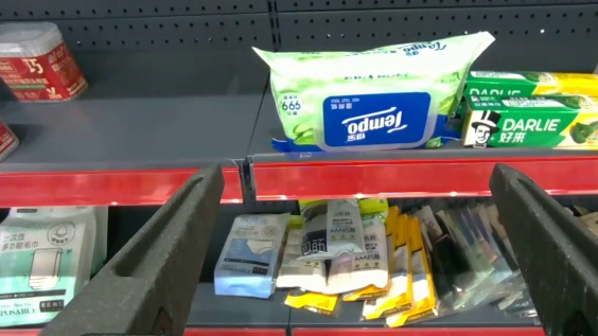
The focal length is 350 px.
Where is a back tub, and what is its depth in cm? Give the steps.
Pixel: (33, 60)
Endpoints: (39, 22), (39, 101)
Size in pixels = 101 - 22 = 79 px
True size ≈ 10.0 cm
Distance = focal length × true size / size in pixels = 350 × 10.0 / 79 = 44.3 cm
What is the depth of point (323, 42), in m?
0.580
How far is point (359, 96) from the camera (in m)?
0.292
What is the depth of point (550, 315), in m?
0.091
